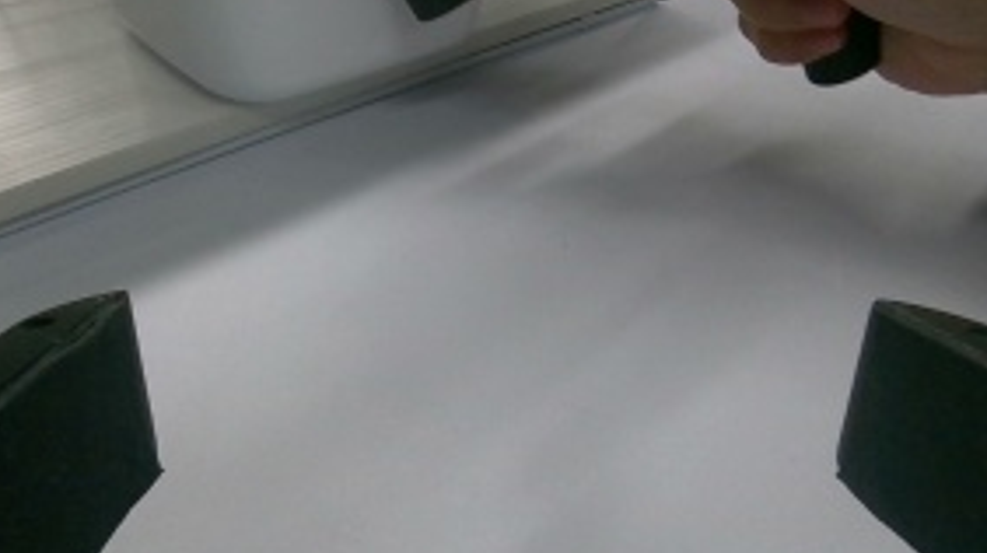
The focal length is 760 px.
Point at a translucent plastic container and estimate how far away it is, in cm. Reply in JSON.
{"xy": [267, 5], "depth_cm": 23.1}
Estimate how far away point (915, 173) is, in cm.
28.8
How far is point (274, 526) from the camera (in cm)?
16.3
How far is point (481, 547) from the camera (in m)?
0.164
